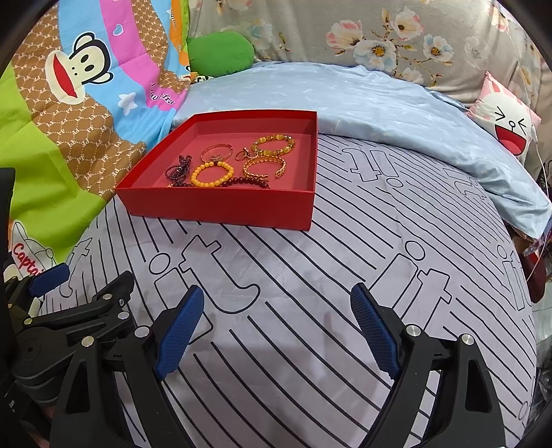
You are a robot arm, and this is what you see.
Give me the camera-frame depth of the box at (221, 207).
about 203 millimetres
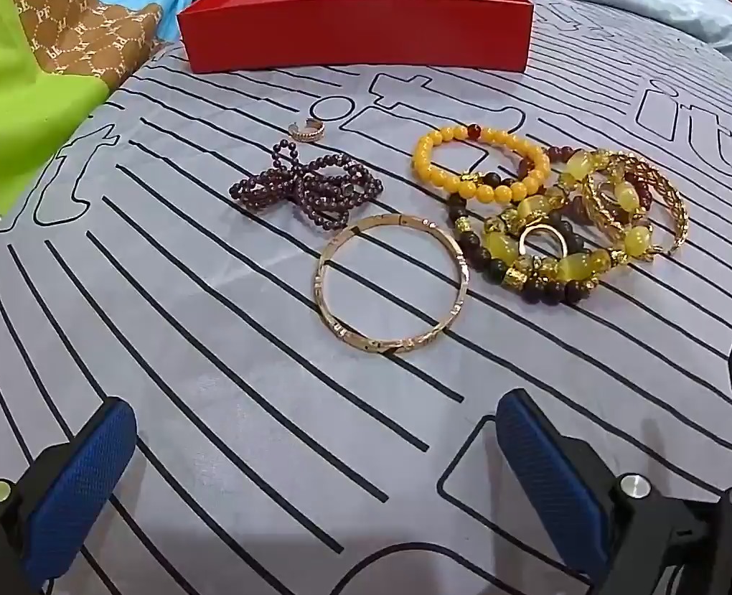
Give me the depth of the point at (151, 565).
about 96 millimetres
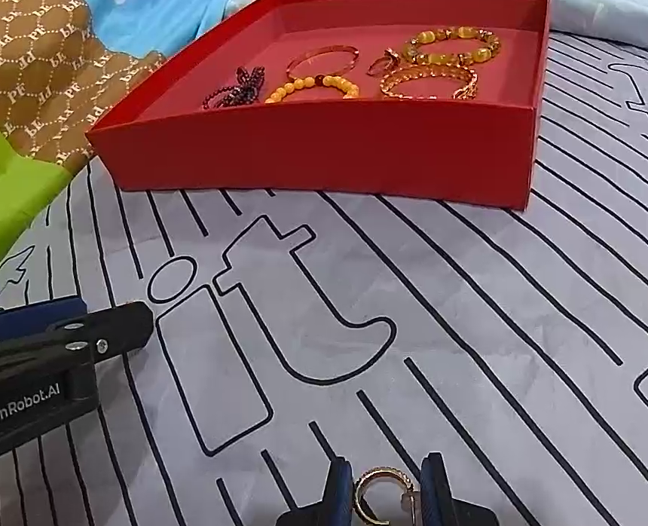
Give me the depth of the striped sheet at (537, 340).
about 141 millimetres
